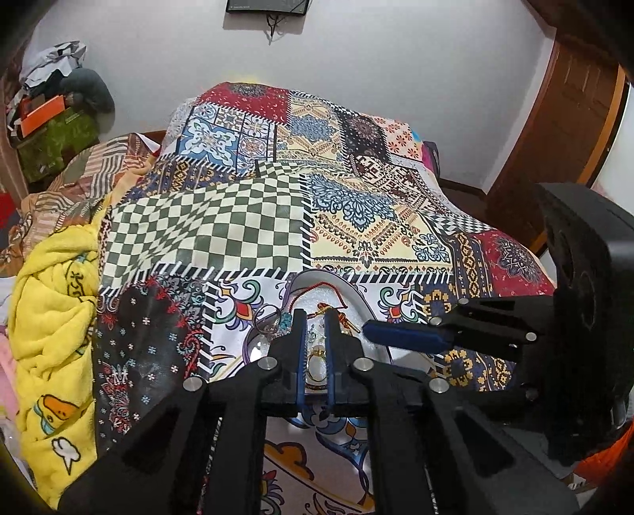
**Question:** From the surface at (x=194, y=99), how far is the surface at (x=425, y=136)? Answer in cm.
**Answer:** about 152.1 cm

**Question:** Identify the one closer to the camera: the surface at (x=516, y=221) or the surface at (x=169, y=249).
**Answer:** the surface at (x=169, y=249)

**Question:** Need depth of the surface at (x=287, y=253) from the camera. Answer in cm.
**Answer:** about 22.5 cm

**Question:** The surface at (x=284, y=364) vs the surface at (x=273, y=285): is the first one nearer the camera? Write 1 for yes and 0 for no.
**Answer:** 1

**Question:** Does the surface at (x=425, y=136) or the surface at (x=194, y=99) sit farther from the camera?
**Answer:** the surface at (x=425, y=136)

